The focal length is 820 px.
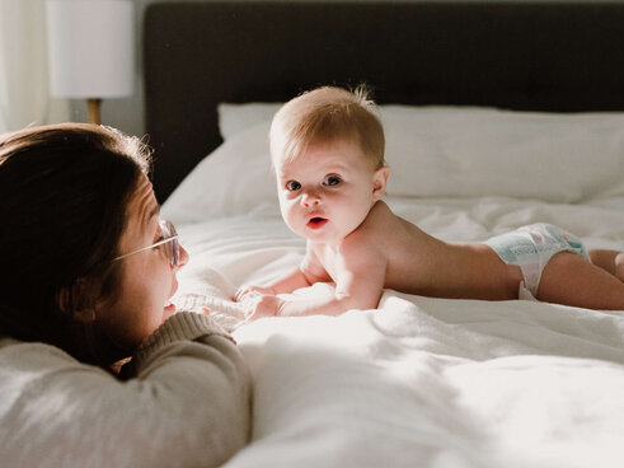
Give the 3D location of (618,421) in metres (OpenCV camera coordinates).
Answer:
(0.28, 0.17, 0.78)

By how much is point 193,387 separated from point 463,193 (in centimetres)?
167

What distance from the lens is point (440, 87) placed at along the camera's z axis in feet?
9.42

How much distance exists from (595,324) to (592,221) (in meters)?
0.93

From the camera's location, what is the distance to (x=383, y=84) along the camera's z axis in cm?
285

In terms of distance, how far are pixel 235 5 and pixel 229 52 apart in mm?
161

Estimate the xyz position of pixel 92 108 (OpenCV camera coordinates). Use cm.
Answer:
(-73, -41, 271)

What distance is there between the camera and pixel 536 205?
2.15m

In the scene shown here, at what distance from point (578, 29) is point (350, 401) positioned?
244 centimetres

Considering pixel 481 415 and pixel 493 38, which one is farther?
pixel 493 38

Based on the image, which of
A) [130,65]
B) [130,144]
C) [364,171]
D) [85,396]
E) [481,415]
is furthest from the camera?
[130,65]

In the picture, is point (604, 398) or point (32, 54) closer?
point (604, 398)

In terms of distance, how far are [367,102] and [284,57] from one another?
1.41 meters

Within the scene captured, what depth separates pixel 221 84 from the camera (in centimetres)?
282

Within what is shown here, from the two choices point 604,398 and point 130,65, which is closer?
point 604,398

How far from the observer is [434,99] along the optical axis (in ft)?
9.45

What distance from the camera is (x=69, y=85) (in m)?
2.59

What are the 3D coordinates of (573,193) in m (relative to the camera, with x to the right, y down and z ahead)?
(0.72, -0.11, 2.33)

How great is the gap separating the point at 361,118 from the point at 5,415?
0.87 m

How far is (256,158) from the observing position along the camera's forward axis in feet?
7.52

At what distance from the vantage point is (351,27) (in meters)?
2.82

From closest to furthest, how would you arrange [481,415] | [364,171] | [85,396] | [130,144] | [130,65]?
[85,396]
[481,415]
[130,144]
[364,171]
[130,65]

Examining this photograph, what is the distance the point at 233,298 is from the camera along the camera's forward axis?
1.48 meters
